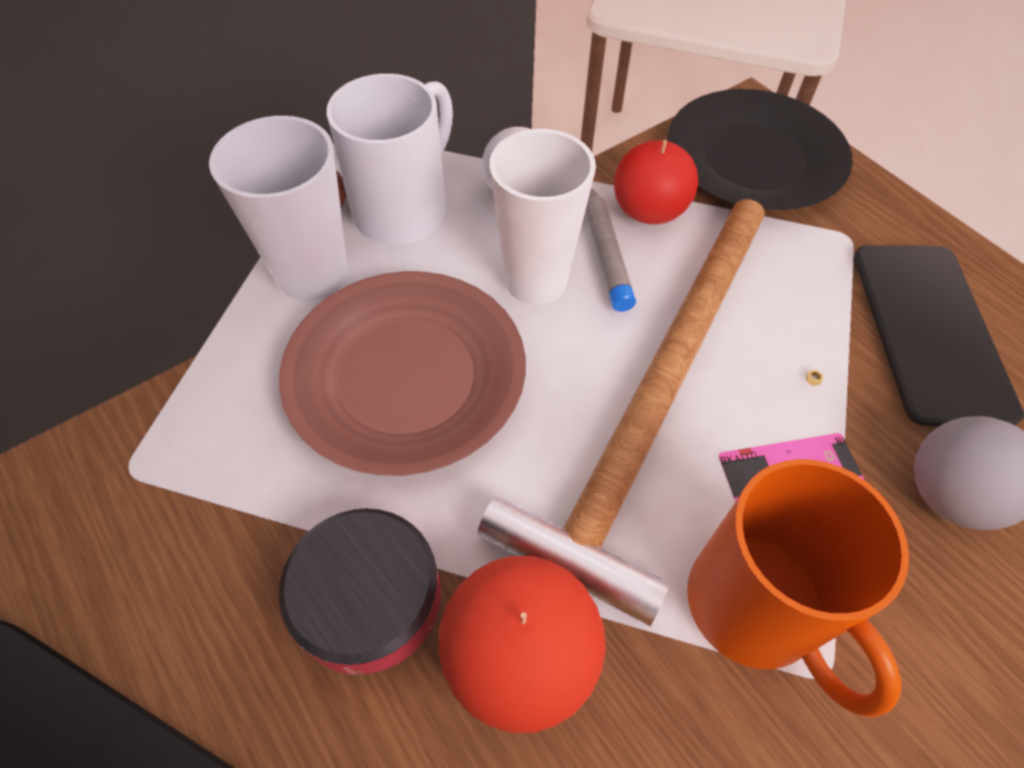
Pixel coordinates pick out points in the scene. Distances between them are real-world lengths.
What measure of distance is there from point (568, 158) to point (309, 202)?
170 millimetres

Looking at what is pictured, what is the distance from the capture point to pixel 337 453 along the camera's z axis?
445mm

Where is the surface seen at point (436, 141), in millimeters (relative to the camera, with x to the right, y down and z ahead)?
(-54, -174, 512)

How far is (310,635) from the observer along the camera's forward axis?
367 mm

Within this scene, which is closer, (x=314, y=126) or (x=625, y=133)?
(x=314, y=126)

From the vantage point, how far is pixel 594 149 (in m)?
1.761

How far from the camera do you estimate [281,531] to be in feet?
1.427

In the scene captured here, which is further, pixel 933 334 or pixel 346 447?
pixel 933 334

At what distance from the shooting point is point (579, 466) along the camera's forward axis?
18.05 inches

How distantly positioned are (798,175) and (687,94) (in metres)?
1.426

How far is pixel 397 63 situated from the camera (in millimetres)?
857

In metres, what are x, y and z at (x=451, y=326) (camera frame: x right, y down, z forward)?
(-0.043, -0.041, 0.511)

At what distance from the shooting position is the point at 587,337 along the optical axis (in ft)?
1.685

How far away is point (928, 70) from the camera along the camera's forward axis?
1.946 metres

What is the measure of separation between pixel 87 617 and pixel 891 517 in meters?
0.430

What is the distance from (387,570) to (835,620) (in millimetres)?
221

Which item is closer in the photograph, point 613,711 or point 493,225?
point 613,711
